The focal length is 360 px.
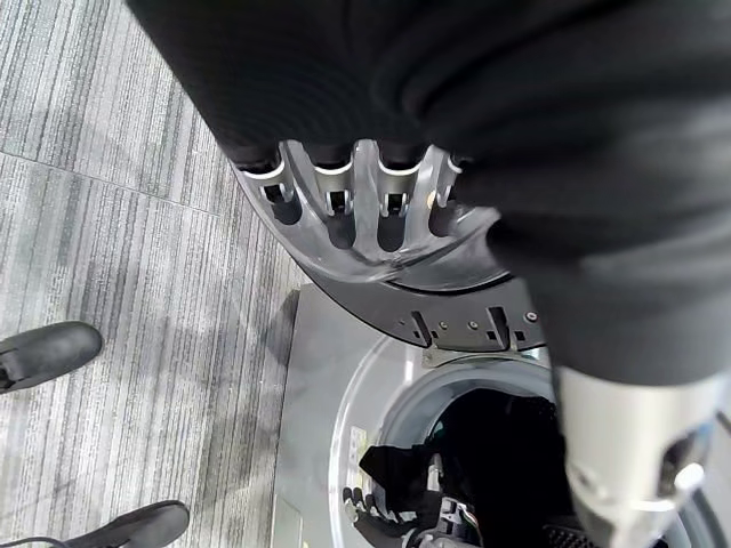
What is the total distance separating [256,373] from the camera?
26.58 inches

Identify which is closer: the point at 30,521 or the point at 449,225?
the point at 449,225

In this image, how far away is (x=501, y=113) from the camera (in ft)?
0.188

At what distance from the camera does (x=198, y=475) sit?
0.604m

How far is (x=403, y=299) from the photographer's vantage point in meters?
0.363

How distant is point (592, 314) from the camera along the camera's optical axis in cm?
6.9

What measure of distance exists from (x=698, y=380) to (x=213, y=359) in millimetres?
662

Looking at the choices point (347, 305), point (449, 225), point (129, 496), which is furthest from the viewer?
point (129, 496)

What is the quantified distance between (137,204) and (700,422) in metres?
0.677

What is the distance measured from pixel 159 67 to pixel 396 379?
2.062 feet

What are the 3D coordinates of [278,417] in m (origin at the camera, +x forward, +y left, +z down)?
(0.700, 0.186, 0.240)

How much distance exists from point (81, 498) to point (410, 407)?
19.34 inches

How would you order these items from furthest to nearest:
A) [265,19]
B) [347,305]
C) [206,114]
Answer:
[347,305] → [206,114] → [265,19]

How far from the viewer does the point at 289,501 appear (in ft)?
2.052

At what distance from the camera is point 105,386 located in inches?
20.91

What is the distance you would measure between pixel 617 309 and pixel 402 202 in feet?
0.305

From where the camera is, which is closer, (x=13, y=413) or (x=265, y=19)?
(x=265, y=19)

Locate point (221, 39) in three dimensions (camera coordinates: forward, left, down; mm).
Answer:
(62, 26, -44)

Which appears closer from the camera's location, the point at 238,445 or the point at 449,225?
the point at 449,225

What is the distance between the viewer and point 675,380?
71mm

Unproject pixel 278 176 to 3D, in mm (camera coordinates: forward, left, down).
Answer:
(129, 34, -43)

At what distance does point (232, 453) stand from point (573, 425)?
67.8 cm

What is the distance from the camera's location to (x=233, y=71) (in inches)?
2.67
